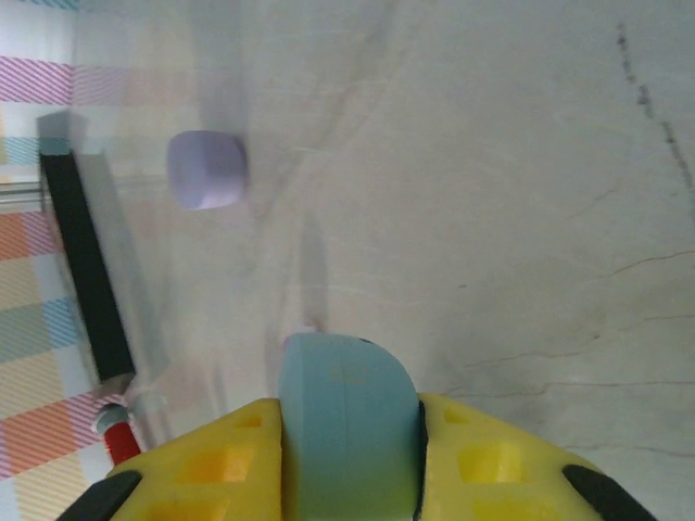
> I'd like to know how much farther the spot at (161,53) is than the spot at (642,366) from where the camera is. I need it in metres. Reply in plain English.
0.192 meters.
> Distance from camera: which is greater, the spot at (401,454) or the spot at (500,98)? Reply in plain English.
The spot at (500,98) is deeper.
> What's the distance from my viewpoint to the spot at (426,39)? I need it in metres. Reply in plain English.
About 0.124 meters.
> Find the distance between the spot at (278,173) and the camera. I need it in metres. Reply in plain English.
0.200 meters, roughly.
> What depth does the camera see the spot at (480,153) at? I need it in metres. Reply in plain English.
Roughly 0.118 meters.
